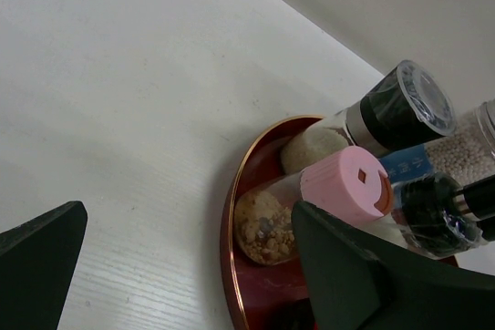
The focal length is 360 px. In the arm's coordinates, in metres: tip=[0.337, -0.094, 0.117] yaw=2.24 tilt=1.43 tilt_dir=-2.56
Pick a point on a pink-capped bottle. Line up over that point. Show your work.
Pink-capped bottle: at (345, 183)
Going straight down, the gripper lands at: (107, 266)
Error right in the image ≈ 0.098 m
Error up in the image ≈ 0.035 m
Image right, in the arm's axes = (cos(yaw), sin(yaw)) = (cos(2.24), sin(2.24)) = (-0.620, 0.784)
Image up, in the arm's axes = (-sin(yaw), cos(yaw)) = (-0.784, -0.620)
Move = error right · image right + error up · image up = 0.098 · (-0.620, 0.784) + 0.035 · (-0.784, -0.620) = (-0.088, 0.055) m
Goal = tip + move = (0.337, -0.094) + (-0.088, 0.055) = (0.249, -0.039) m
Length of the move = √((-0.088)² + 0.055²) = 0.104 m
Lined up already (within 0.02 m)? 0.104 ≥ 0.02, so no
